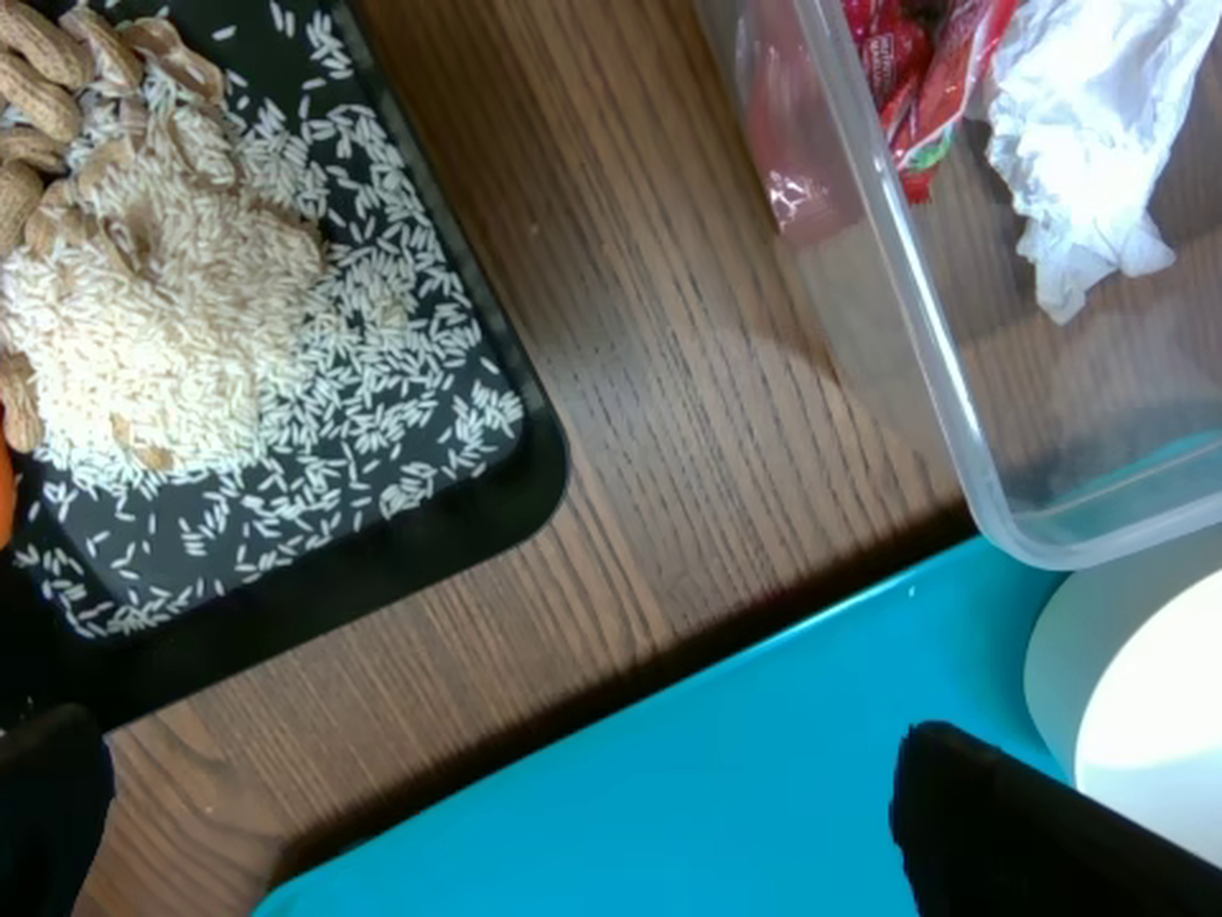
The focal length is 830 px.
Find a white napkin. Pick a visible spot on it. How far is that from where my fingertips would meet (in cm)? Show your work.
Where the fingertips would meet: pixel (497, 753), depth ≈ 9.5 cm
White napkin: pixel (1098, 59), depth ≈ 20.3 cm
Ahead = object depth - fingertip depth = 20.3 - 9.5 = 10.8 cm
Right of the fingertips ≈ 14.8 cm
Down from the fingertips ≈ -13.3 cm
Distance = sqrt(ahead^2 + right^2 + down^2) = sqrt(10.8^2 + 14.8^2 + (-13.3)^2) = 22.6 cm
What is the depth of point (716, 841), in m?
0.309
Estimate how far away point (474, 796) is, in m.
0.294
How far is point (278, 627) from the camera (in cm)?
25.5
